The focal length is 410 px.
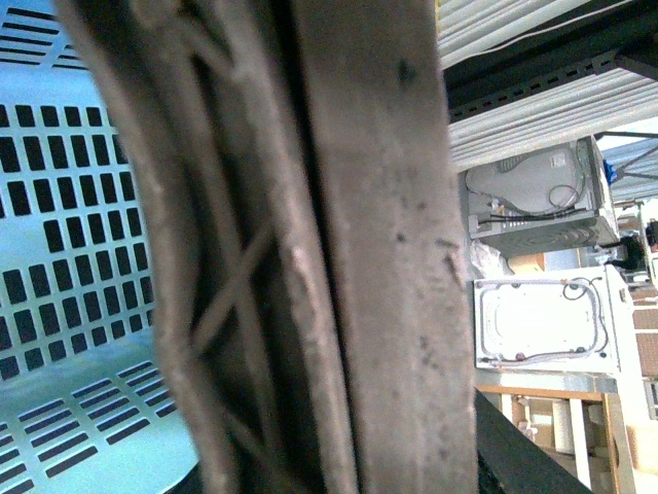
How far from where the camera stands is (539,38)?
61.9 cm

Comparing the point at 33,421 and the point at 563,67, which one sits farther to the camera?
the point at 563,67

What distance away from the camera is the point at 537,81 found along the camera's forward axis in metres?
0.653

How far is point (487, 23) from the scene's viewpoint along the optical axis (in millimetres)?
611

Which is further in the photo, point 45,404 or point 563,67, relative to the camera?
point 563,67

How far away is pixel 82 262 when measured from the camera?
0.975ft

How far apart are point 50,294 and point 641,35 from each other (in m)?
0.778

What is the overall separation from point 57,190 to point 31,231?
0.034m

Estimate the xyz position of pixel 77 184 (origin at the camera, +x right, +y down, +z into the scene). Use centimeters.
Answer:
(-17.9, -4.8, 29.1)

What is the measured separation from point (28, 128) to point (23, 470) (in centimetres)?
20.3

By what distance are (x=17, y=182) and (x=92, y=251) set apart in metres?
0.062

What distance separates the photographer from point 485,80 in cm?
69.0

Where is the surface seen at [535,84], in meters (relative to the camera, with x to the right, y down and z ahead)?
(0.334, -0.269, 0.658)

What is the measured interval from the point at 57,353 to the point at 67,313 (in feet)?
0.093

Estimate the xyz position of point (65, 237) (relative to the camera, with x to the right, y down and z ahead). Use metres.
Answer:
(-0.186, -0.010, 0.288)

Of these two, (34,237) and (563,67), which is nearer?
(34,237)

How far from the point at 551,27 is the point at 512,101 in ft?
0.388

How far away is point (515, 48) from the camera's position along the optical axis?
64.3 centimetres

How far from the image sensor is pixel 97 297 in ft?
1.004

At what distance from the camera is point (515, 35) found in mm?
629

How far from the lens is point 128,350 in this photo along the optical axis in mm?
320
